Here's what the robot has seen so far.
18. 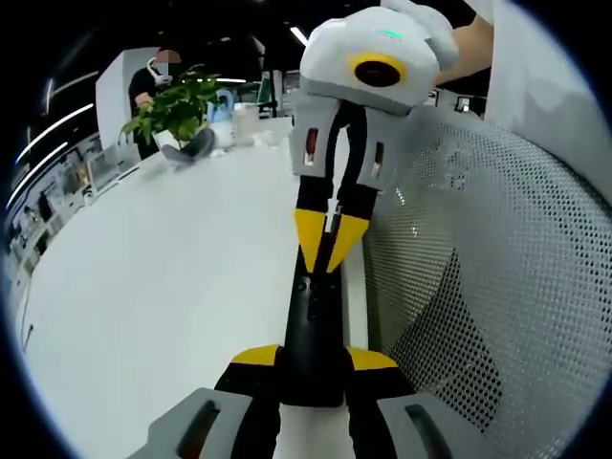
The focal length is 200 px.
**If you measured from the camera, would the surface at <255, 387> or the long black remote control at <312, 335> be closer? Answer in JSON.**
{"estimate": "surface at <255, 387>"}

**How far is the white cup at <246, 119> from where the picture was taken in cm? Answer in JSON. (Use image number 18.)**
{"estimate_cm": 47.5}

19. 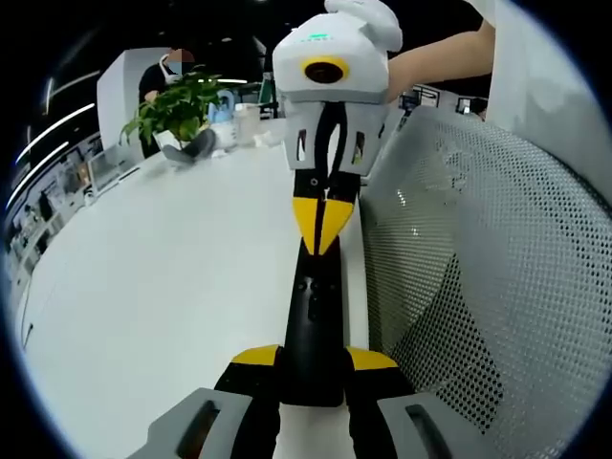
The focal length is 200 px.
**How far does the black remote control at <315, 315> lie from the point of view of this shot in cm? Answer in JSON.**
{"estimate_cm": 12.6}

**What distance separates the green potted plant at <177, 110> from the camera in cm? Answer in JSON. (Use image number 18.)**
{"estimate_cm": 38.5}

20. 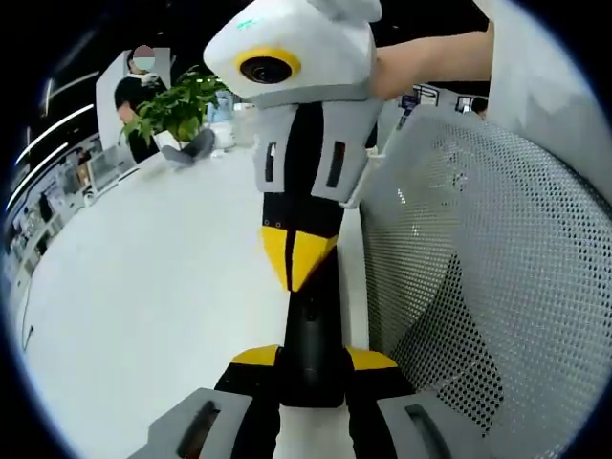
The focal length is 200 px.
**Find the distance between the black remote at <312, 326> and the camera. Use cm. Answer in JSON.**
{"estimate_cm": 12.5}

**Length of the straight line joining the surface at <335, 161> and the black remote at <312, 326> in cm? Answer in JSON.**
{"estimate_cm": 10.1}

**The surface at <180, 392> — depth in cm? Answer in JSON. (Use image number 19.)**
{"estimate_cm": 8.9}

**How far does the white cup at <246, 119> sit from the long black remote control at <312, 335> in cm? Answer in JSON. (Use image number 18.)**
{"estimate_cm": 58.4}

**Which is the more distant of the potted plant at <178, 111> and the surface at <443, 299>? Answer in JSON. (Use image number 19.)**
{"estimate": "potted plant at <178, 111>"}

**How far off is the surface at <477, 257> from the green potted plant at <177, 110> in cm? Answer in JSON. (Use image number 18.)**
{"estimate_cm": 71.6}

